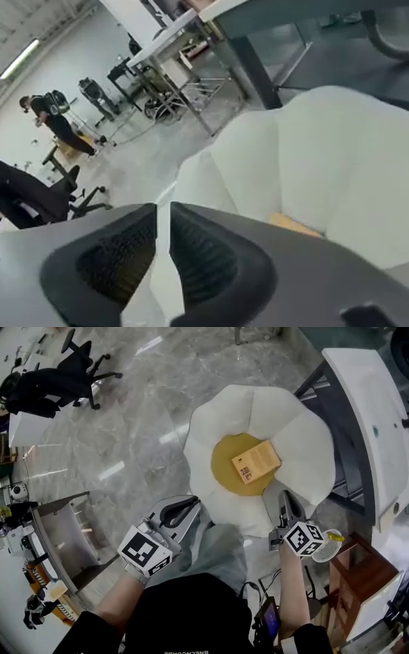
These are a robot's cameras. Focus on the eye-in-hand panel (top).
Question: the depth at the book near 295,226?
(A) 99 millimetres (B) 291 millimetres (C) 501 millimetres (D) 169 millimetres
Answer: (C) 501 millimetres

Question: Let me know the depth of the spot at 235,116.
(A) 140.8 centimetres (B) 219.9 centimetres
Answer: (A) 140.8 centimetres

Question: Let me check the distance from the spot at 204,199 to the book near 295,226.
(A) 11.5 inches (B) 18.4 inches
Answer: (A) 11.5 inches

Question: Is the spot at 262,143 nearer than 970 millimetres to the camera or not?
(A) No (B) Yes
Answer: (B) Yes

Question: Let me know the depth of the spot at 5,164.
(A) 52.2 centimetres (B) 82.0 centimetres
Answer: (B) 82.0 centimetres

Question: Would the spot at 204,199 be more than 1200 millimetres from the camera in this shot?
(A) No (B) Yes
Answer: (A) No

